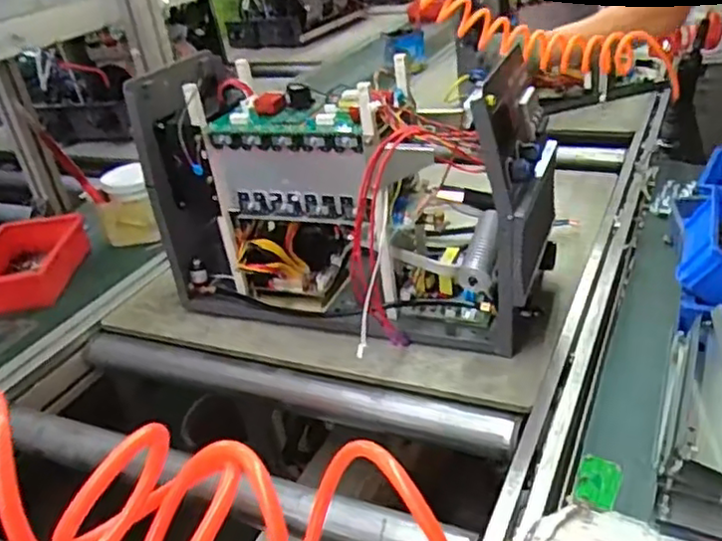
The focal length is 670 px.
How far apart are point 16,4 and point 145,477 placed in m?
0.87

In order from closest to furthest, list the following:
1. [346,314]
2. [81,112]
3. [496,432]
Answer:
[496,432], [346,314], [81,112]

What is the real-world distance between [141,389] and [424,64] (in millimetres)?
1119

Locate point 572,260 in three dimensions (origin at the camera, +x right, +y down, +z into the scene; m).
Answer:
(0.286, -0.014, 0.894)

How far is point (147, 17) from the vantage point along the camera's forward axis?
951 millimetres

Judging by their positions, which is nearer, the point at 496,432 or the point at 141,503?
the point at 141,503

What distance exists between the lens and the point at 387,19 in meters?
2.66

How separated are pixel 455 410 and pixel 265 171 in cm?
35.5

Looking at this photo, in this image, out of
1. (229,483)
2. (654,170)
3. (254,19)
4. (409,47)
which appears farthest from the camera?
(254,19)

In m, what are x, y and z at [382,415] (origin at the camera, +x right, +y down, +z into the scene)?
(0.024, 0.154, 0.713)

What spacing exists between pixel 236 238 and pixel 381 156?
263 mm

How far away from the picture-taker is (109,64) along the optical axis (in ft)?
5.34

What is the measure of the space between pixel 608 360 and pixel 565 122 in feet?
2.76

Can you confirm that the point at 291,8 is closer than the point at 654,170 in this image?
No

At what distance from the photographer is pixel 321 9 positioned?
2.45 metres

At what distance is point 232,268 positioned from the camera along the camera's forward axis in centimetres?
89.1

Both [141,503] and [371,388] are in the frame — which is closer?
[141,503]

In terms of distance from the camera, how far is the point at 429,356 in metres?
0.77

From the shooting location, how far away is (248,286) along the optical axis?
0.91m

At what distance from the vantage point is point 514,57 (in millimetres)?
730

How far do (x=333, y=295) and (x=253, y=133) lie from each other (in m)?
0.23

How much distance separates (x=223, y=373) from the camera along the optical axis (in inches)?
32.94

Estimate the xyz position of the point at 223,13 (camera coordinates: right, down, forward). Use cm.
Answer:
(-46.5, -87.5, 231.6)
